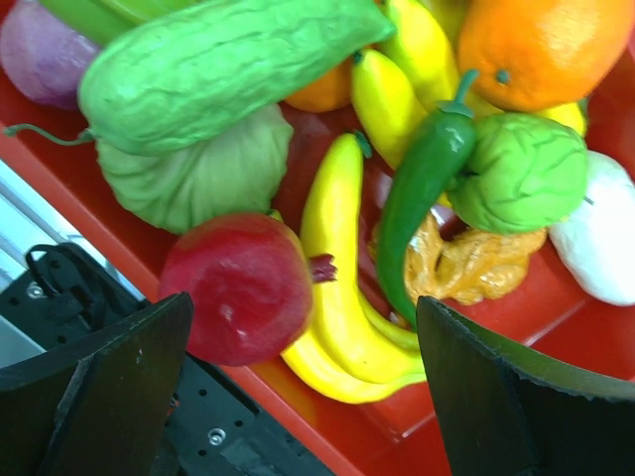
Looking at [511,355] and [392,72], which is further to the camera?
[392,72]

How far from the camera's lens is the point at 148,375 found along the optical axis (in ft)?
0.365

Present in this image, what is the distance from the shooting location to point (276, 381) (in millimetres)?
238

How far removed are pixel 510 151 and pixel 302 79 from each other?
0.345 ft

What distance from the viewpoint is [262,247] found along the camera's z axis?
0.552ft

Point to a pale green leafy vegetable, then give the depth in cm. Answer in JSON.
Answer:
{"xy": [198, 183], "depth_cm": 18.9}

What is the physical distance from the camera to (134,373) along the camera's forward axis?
0.103m

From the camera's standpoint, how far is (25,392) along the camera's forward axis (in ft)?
0.214

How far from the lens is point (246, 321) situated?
164 millimetres

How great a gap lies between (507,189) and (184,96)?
151mm

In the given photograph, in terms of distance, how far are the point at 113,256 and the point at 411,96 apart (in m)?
0.176

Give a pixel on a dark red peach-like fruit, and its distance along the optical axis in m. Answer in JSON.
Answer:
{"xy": [243, 288], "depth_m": 0.164}

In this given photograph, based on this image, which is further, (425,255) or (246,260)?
(425,255)

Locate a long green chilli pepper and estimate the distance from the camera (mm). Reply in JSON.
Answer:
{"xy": [422, 188], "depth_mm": 205}

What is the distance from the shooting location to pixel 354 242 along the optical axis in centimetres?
22.1

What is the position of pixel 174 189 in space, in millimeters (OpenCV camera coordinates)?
(-73, -25, 188)

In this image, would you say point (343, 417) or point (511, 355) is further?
point (343, 417)

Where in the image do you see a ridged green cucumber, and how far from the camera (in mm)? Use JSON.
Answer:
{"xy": [218, 59], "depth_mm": 138}

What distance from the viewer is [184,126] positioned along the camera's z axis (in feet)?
0.476

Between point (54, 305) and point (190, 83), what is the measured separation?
22.3cm

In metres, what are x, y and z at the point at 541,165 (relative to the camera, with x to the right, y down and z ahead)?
(0.104, -0.036, 0.183)
